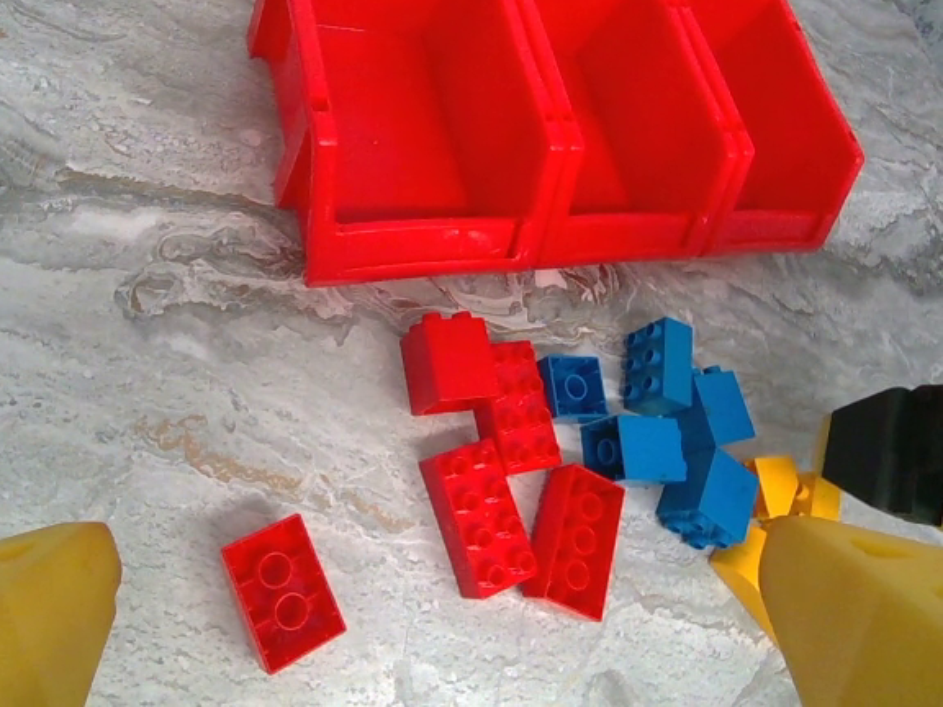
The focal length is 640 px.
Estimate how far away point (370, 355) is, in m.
0.310
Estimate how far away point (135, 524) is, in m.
0.246
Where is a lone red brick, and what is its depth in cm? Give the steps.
Position in the image: (285, 594)
Edges: (257, 532), (307, 654)
Size in pixels = √((307 − 257)² + (654 − 532)²) = 132 px
True size ≈ 4.7 cm
Distance from the camera = focal length × true size / size in pixels = 640 × 4.7 / 132 = 22.8 cm
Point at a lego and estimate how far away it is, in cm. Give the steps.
Position in the image: (475, 521)
Edges: (457, 449), (502, 589)
Size in pixels = √((502 − 457)² + (589 − 449)²) = 147 px
True size ≈ 6.2 cm
Distance from the camera = focal length × true size / size in pixels = 640 × 6.2 / 147 = 27.0 cm
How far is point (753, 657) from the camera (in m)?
0.336
